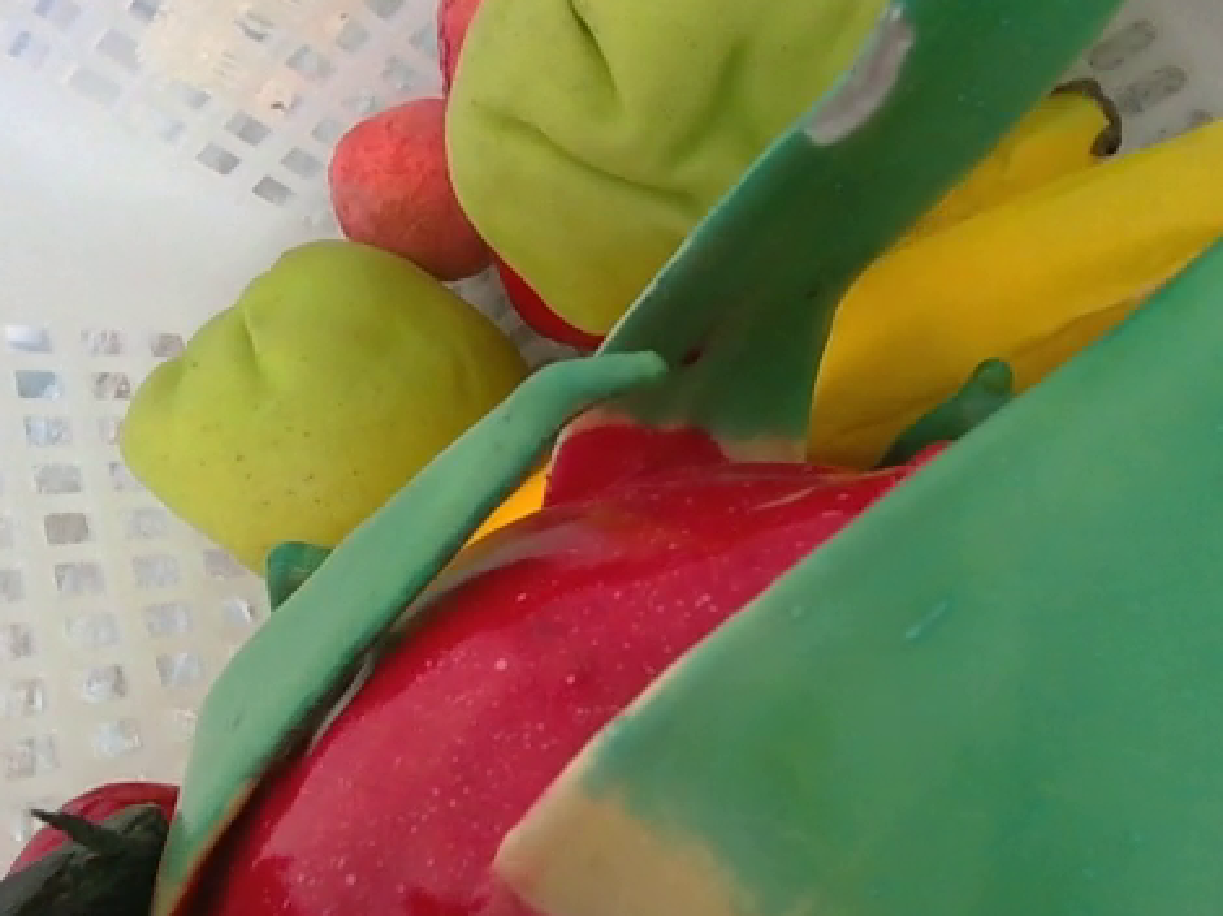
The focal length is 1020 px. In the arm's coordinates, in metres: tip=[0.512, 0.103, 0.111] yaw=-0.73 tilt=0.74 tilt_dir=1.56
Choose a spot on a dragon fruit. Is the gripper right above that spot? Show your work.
Dragon fruit: at (521, 904)
Going straight down, the gripper lands at: (656, 860)
Gap right in the image ≈ 0.010 m, ignoring height (the point only appears left of the landing spot because of the viewpoint)
Gap up in the image ≈ 0.006 m, ignoring height (the point only appears below the landing spot because of the viewpoint)
Image right, in the arm's axes = (cos(yaw), sin(yaw)) = (cos(-0.73), sin(-0.73)) = (0.745, -0.667)
Image up, in the arm's axes = (-sin(yaw), cos(yaw)) = (0.667, 0.745)
Move = gap right * image right + gap up * image up = 0.010 * (0.745, -0.667) + 0.006 * (0.667, 0.745) = (0.011, -0.002) m
Target = tip + move = (0.512, 0.103) + (0.011, -0.002) = (0.523, 0.101) m
Length of the move = sqrt(0.011^2 + (-0.002)^2) = 0.011 m
Lined up (within 0.02 m)? 0.011 < 0.02, so yes
